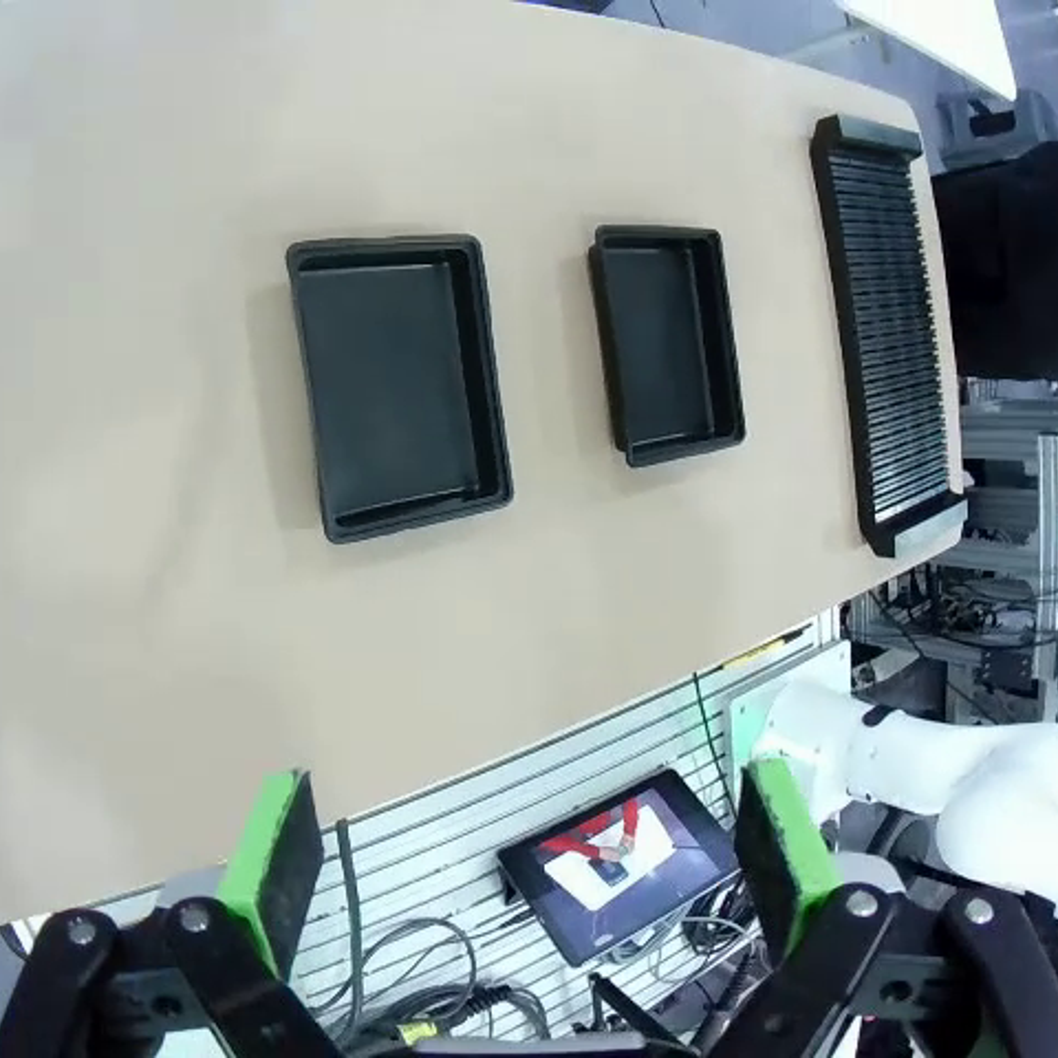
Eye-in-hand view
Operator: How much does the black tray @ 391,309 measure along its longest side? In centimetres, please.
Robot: 18.9 centimetres
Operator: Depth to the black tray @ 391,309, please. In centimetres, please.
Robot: 52.1 centimetres
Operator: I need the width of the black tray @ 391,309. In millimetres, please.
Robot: 129 millimetres
